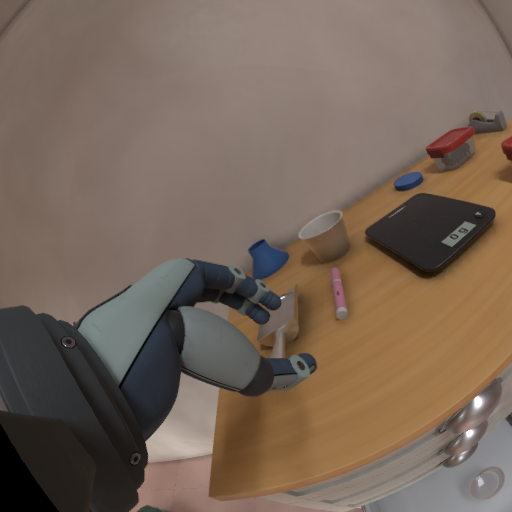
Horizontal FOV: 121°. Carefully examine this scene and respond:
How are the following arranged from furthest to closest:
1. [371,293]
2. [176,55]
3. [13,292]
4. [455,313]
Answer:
[13,292] → [176,55] → [371,293] → [455,313]

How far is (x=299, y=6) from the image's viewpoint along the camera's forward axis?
17.81 inches

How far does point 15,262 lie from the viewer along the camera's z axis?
2.265 feet

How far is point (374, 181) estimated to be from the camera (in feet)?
2.121

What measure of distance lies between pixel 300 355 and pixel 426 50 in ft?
3.428

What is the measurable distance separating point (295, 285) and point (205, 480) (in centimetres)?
138.9

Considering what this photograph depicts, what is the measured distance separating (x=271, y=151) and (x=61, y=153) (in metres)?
0.700

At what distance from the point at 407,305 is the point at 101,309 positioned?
0.310 m

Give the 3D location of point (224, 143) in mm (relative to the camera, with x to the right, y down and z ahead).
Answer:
(-86, -306, 605)

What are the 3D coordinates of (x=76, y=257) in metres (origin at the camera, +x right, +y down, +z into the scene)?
(-0.638, 0.005, 0.695)

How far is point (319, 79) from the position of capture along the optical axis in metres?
0.546

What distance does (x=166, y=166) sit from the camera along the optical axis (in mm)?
619

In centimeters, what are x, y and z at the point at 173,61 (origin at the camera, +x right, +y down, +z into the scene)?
(-23.9, -56.4, 51.3)

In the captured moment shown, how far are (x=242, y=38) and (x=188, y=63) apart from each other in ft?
0.569

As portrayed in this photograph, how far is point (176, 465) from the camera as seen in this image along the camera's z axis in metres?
1.124

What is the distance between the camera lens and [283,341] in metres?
0.317

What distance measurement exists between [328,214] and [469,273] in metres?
0.321

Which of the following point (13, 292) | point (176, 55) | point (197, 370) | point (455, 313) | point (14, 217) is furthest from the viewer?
point (13, 292)

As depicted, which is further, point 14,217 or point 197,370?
point 14,217

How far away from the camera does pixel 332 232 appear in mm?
429

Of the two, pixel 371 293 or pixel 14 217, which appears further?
pixel 14 217

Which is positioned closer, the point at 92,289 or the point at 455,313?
the point at 455,313

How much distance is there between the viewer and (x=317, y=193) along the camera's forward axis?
65.7 centimetres
